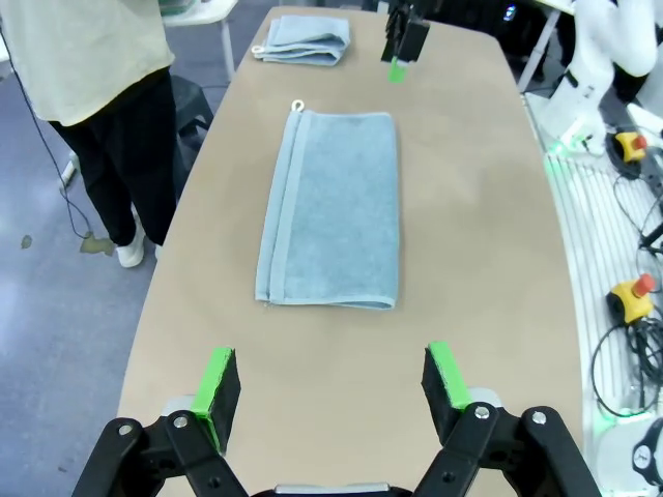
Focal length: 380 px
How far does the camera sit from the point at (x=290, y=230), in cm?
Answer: 49.7 centimeters
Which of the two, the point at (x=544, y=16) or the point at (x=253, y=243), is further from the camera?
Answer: The point at (x=544, y=16)
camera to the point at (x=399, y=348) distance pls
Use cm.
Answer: 43.5 centimeters
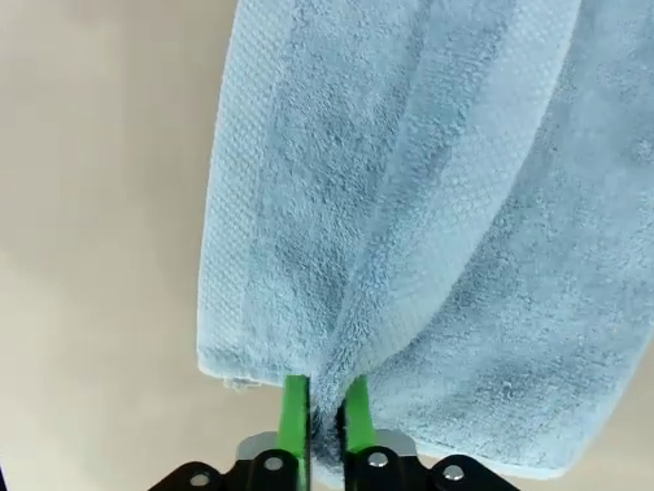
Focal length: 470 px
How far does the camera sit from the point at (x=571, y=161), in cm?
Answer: 14.9 centimeters
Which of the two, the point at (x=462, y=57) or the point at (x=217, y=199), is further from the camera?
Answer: The point at (x=217, y=199)
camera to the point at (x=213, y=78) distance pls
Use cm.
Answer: 16.0 centimeters
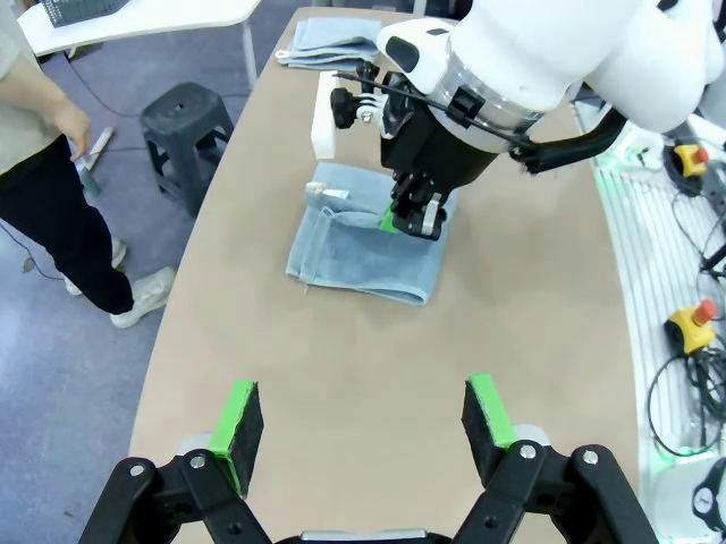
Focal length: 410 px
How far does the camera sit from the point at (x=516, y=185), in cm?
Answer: 57.4 centimeters
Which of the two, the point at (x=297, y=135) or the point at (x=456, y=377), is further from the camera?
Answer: The point at (x=297, y=135)
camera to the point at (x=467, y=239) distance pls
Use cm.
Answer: 52.4 centimeters
